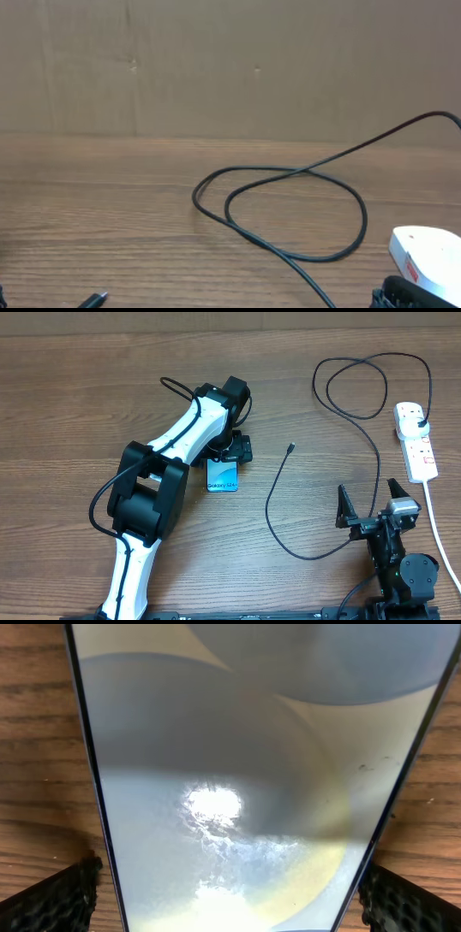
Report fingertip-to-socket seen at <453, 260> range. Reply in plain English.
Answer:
Approximately 30.6 centimeters.
